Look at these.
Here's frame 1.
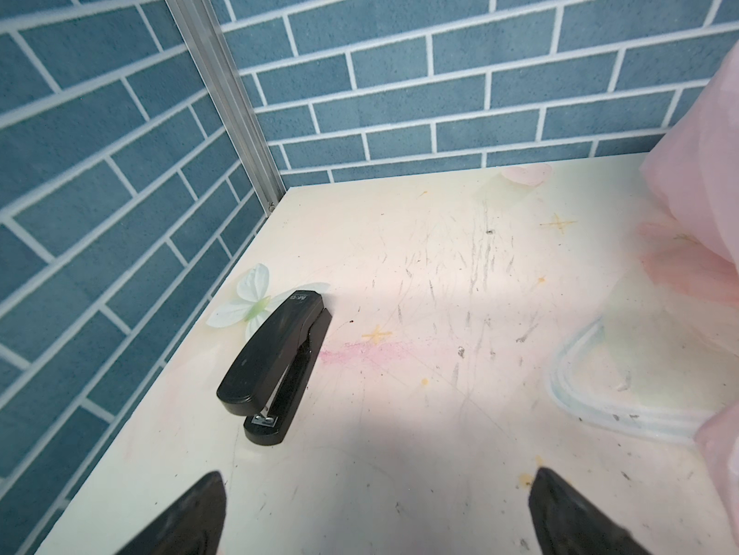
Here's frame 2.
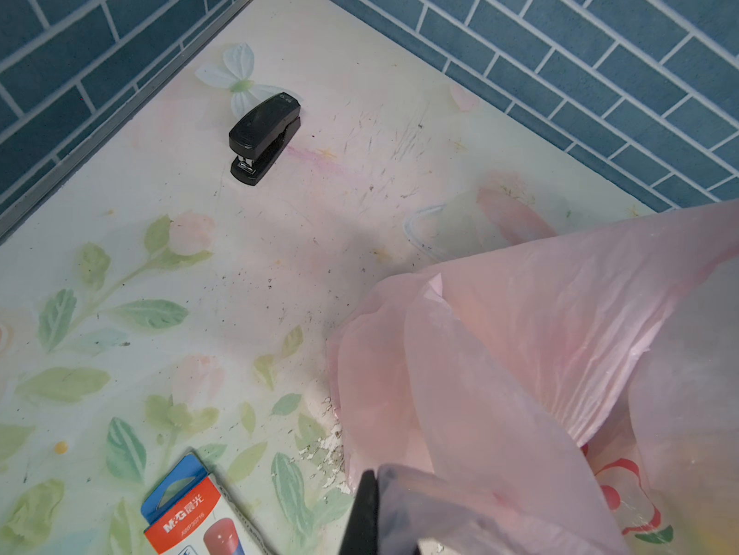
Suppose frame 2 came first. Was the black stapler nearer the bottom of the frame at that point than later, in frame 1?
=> No.
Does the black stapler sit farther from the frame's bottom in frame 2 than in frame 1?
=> Yes.
